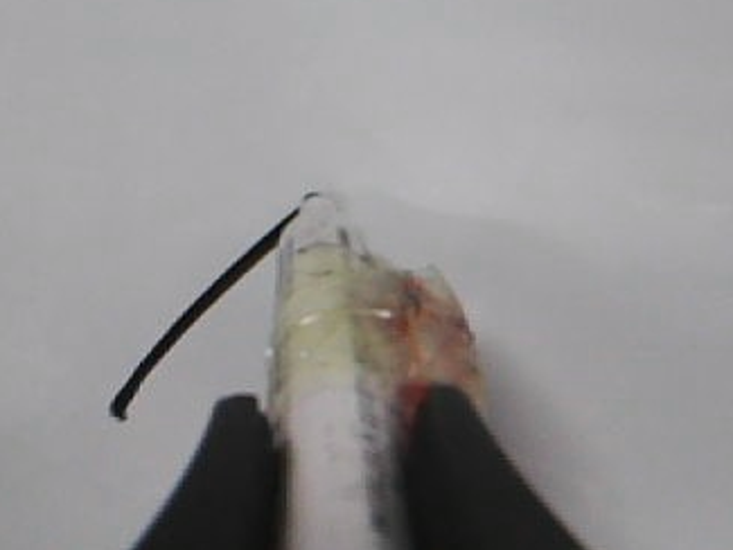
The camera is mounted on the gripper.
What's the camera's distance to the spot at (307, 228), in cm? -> I'd estimate 19.9 cm.
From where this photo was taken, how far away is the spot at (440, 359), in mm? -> Its depth is about 129 mm.
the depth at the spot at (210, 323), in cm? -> Around 22.1 cm.
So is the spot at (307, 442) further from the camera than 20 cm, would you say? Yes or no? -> No
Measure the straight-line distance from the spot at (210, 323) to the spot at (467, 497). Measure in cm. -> Just about 13.4 cm.
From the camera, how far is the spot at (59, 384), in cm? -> Close to 24.5 cm.
